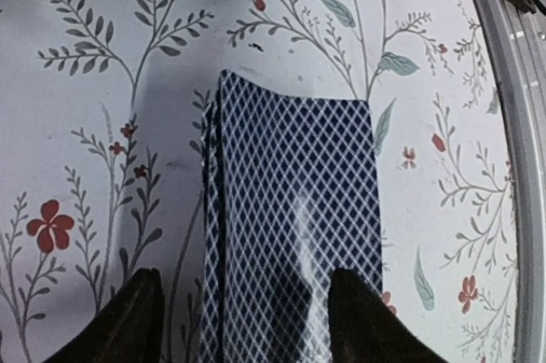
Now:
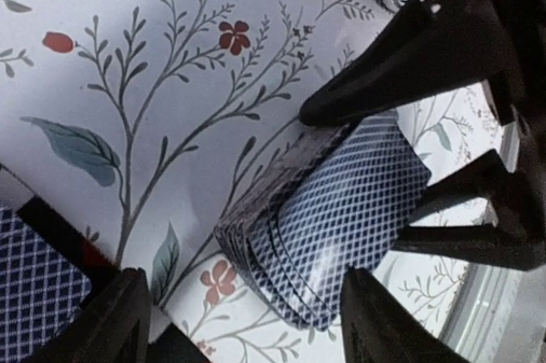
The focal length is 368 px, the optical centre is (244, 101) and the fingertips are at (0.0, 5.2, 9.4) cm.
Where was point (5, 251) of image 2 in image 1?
out of view
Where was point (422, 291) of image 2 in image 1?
[471, 239]
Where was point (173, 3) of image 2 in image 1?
out of view
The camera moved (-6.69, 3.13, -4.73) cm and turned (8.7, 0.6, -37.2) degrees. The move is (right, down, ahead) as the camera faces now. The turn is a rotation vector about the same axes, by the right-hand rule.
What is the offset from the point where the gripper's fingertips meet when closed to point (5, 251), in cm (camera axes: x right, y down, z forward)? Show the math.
Same point in image 1: out of view, so can't triangulate
Depth ~ 7.6 cm
Right of the camera ~ -6.2 cm
Down from the camera ~ 3.9 cm
From the fingertips = (right, down, depth) - fingertips = (-6.2, 3.9, 7.6) - (0.0, 5.2, 9.4) = (-6.2, -1.3, -1.8) cm
Between the fingers? no
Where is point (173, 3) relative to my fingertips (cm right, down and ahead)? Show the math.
Same point in image 1: out of view, so can't triangulate
Depth ~ 12.1 cm
Right of the camera = (x - centre x) * depth / focal length = (173 - 244) * 12.1 / 368 = -2.3 cm
Down from the camera = (y - centre y) * depth / focal length = (3 - 101) * 12.1 / 368 = -3.2 cm
From the fingertips = (right, down, depth) - fingertips = (-2.3, -3.2, 12.1) - (0.0, 5.2, 9.4) = (-2.3, -8.4, 2.7) cm
Between the fingers? no
